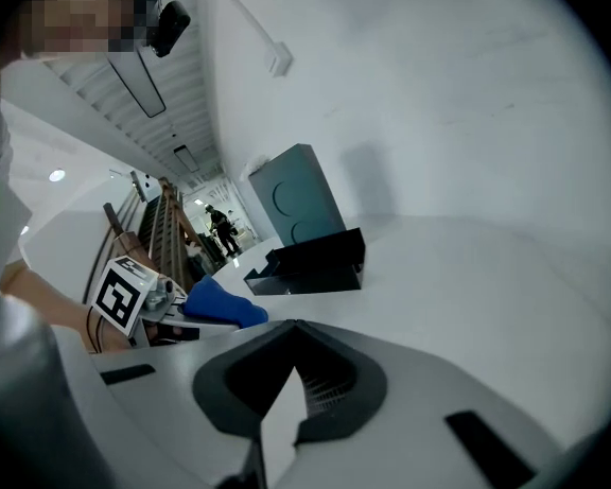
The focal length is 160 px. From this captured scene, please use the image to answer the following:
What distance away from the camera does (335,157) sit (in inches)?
17.61

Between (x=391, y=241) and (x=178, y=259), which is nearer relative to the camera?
(x=391, y=241)

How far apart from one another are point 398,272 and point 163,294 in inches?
13.14

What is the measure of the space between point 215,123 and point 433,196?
242.9 cm

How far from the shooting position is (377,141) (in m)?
0.31

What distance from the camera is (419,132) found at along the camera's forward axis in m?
0.23

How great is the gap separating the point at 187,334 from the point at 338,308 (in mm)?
201

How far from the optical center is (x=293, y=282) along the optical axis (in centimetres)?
26.9

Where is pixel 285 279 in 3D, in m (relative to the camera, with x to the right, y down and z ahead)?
(-0.033, 0.060, 0.271)

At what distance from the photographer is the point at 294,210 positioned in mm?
345

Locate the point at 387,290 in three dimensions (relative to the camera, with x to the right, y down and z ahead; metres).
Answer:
(0.111, 0.061, 0.201)

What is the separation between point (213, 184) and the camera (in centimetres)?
335.2

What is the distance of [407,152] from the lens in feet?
0.89

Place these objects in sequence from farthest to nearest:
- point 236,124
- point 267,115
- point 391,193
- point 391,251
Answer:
1. point 236,124
2. point 267,115
3. point 391,193
4. point 391,251

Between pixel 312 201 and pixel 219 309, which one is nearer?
pixel 219 309

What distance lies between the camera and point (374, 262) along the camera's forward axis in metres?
0.27

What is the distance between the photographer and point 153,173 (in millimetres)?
1960

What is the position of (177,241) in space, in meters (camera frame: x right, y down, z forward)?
(-1.944, -0.045, 2.030)

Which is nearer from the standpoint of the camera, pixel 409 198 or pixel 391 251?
pixel 391 251

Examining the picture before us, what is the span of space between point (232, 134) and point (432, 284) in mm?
1713

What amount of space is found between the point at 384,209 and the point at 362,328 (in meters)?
0.34

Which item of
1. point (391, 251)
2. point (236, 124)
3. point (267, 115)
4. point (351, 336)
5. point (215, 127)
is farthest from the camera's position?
point (215, 127)

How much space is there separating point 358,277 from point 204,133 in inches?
129.71
